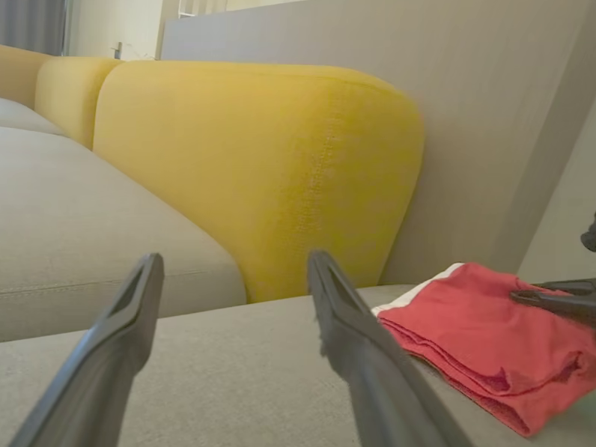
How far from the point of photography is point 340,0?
93.2 cm

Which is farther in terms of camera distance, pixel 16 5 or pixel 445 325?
pixel 16 5

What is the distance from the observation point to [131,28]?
70.18 inches

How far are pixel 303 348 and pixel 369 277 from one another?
1.557 feet

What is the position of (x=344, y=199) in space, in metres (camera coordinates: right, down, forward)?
(0.073, -0.039, 0.621)

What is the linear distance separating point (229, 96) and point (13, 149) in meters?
0.56

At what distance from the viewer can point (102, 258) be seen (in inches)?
17.51

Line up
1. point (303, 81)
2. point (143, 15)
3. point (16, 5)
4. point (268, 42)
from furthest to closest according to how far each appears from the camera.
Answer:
point (16, 5), point (143, 15), point (268, 42), point (303, 81)

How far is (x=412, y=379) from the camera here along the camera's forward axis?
7.0 centimetres

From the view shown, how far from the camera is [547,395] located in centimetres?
31.8

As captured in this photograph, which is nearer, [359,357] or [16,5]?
[359,357]

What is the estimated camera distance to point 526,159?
67.7 centimetres

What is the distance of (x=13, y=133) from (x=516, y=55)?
4.191 ft

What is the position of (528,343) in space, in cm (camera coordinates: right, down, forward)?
(20.7, 10.9, 36.2)

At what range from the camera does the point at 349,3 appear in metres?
0.91

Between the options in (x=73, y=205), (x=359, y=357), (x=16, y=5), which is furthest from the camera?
(x=16, y=5)

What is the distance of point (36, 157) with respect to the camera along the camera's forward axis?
781 millimetres

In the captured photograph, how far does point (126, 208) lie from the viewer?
62.3cm

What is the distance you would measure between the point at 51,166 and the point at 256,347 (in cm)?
70.7

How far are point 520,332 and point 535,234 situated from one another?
24.45 inches

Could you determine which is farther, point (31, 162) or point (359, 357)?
point (31, 162)

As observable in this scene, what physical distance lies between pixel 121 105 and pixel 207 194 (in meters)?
0.61

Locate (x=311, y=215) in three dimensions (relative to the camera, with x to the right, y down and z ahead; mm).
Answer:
(19, -13, 601)
